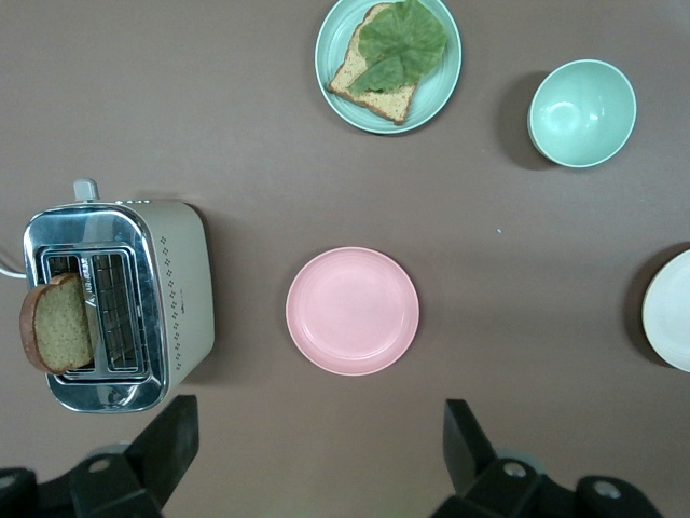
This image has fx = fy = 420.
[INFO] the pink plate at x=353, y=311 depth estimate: 0.64 meters
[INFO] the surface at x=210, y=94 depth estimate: 0.61 meters
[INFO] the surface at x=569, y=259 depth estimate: 0.61 meters
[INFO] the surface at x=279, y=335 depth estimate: 0.66 meters
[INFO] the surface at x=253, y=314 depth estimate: 0.65 meters
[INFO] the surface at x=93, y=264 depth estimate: 0.47 meters
